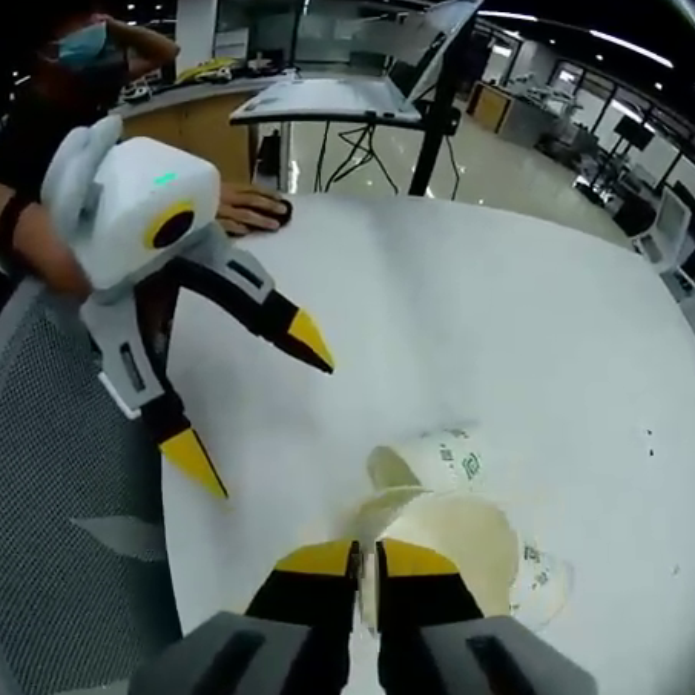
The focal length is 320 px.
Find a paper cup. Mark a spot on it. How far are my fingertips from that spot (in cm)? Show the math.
Where the fingertips would meet: pixel (390, 514), depth ≈ 12.8 cm
Paper cup: pixel (434, 461), depth ≈ 21.2 cm
Forward = object depth − fingertip depth = 21.2 − 12.8 = 8.4 cm
Right of the fingertips ≈ 3.7 cm
Down from the fingertips ≈ -0.2 cm
Total distance = √(forward² + right² + down²) = √(8.4² + 3.7² + (-0.2)²) = 9.2 cm
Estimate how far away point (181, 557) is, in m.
0.203
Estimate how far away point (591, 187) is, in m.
2.849
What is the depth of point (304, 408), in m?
0.282
